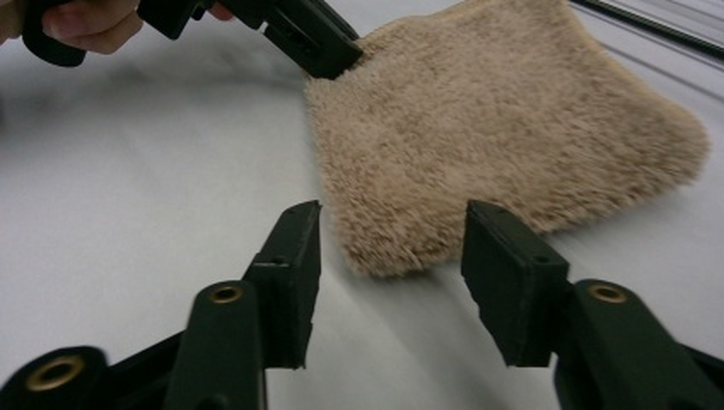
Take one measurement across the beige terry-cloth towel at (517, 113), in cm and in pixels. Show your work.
Actual span: about 12.6 cm
Edges: (321, 169), (638, 79)
Span in pixels = sqrt((638 - 321)^2 + (169 - 79)^2) = 330 px
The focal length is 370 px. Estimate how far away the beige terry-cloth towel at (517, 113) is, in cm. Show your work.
Distance from the camera = focal length * actual span / span in pixels = 370 * 12.6 / 330 = 14.1 cm
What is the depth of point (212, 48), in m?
0.221
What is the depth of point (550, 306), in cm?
6.9
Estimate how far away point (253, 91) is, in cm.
19.6
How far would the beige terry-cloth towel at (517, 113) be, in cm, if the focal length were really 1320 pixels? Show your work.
Distance from the camera = focal length * actual span / span in pixels = 1320 * 12.6 / 330 = 50.4 cm
